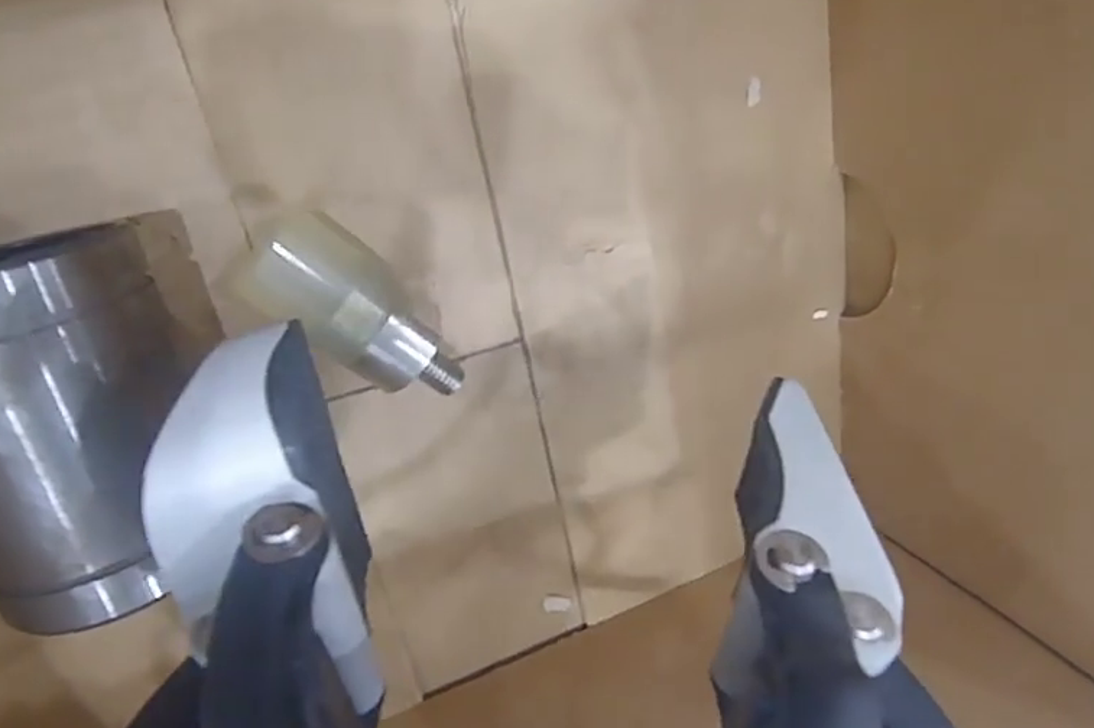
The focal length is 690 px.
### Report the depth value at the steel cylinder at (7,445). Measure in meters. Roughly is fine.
0.12 meters.

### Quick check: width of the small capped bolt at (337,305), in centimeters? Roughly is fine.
3 centimeters.

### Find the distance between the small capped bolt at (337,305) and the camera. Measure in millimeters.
170 millimeters.

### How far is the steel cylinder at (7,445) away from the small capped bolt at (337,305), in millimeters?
74 millimeters.

